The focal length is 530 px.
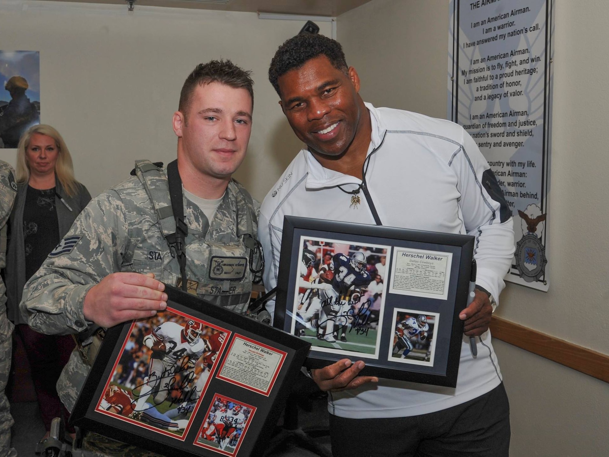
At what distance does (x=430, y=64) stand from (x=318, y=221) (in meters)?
2.22

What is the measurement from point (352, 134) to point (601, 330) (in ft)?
4.63

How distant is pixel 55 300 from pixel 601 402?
2128mm

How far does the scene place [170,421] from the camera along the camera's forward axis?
4.41ft

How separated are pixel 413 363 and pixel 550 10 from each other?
1772mm

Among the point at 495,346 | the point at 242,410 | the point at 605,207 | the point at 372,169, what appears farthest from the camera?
the point at 495,346

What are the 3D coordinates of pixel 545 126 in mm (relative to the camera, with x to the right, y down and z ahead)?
(1088, -459, 2379)

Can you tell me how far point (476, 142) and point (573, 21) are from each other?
742 mm

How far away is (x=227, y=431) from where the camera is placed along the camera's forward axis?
54.2 inches

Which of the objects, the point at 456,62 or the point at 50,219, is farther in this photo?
the point at 50,219

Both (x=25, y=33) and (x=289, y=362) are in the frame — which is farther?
(x=25, y=33)

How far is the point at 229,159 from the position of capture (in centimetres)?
169

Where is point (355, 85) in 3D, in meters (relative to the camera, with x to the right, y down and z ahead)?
(0.18, -0.49, 1.80)

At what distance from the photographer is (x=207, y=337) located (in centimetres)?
133

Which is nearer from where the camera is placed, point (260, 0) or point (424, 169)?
point (424, 169)

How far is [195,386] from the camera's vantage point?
1.35 m

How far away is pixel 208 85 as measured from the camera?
5.60 feet

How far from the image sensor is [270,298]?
169 cm

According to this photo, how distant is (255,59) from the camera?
14.9 ft

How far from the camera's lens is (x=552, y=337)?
2.43 m

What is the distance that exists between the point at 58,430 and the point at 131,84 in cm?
321

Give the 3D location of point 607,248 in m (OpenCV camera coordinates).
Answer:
(1.23, 0.08, 2.15)

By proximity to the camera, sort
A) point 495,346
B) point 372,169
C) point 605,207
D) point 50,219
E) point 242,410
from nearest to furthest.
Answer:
point 242,410 < point 372,169 < point 605,207 < point 495,346 < point 50,219
